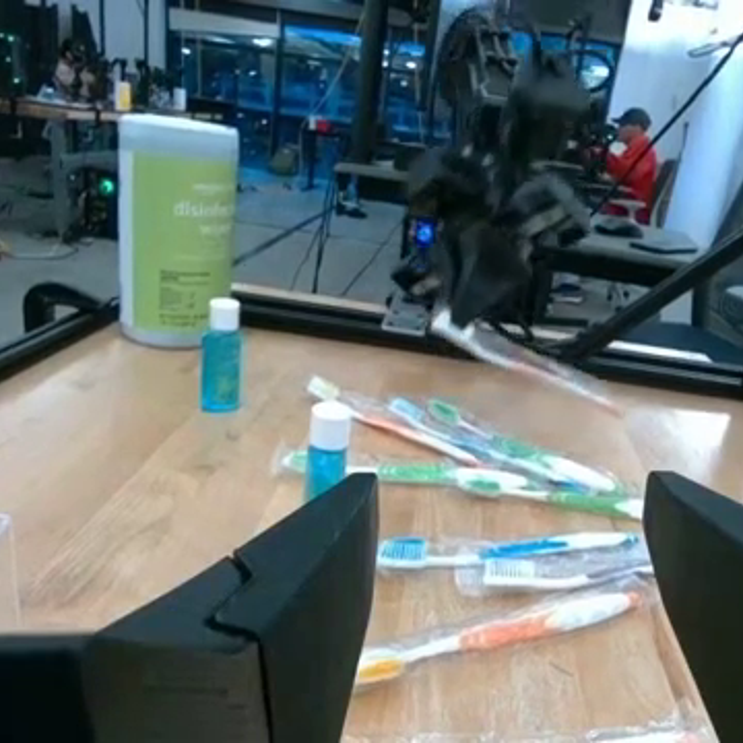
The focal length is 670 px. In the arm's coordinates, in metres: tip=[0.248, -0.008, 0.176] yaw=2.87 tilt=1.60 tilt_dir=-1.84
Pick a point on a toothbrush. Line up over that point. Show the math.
Toothbrush: at (580, 611)
Spot straight below the gripper: below the image
Error right in the image ~ 0.089 m
Error up in the image ~ 0.211 m
Image right, in the arm's axes = (cos(yaw), sin(yaw)) = (cos(2.87), sin(2.87)) = (-0.963, 0.268)
Image up, in the arm's axes = (-sin(yaw), cos(yaw)) = (-0.268, -0.963)
Move = error right * image right + error up * image up = 0.089 * (-0.963, 0.268) + 0.211 * (-0.268, -0.963) = (-0.142, -0.179) m
Goal = tip + move = (0.248, -0.008) + (-0.142, -0.179) = (0.106, -0.187) m
Distance to move = sqrt((-0.142)**2 + (-0.179)**2) = 0.228 m
Lined up already (within 0.02 m)? 0.228 >= 0.02, so no
